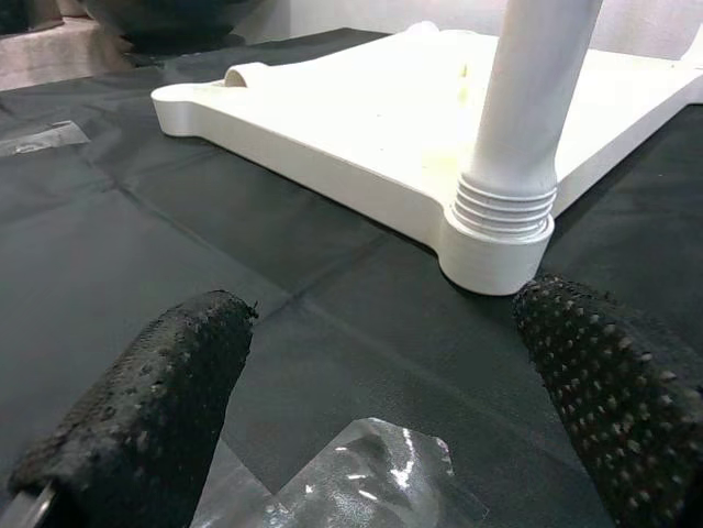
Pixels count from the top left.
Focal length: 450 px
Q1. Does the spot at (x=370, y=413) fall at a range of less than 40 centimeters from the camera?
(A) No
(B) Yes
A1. (B)

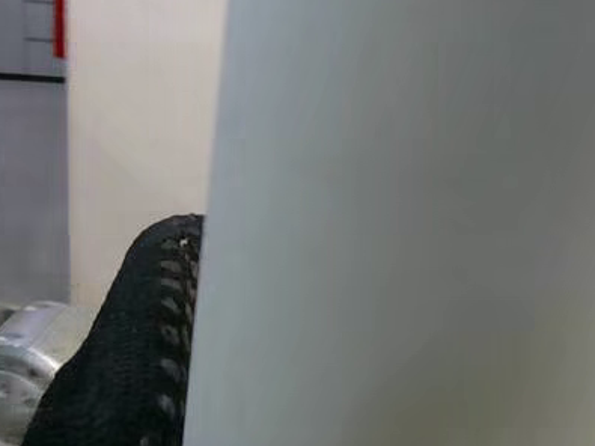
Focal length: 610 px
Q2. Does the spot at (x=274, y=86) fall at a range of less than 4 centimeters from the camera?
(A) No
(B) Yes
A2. (A)

